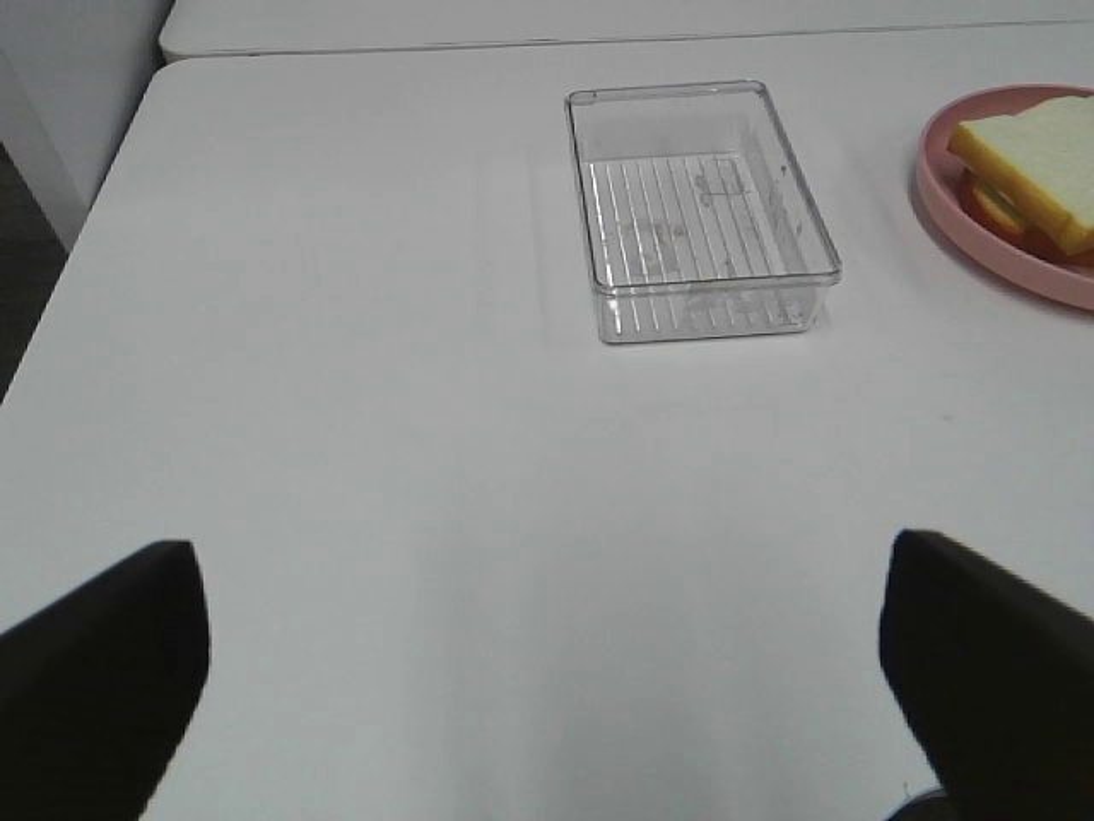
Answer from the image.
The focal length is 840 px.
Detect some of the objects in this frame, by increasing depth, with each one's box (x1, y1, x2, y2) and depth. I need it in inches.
- sandwich: [949, 96, 1094, 265], 19.8 in
- clear plastic basket: [566, 80, 841, 344], 21.6 in
- pink plate: [916, 84, 1094, 310], 22.1 in

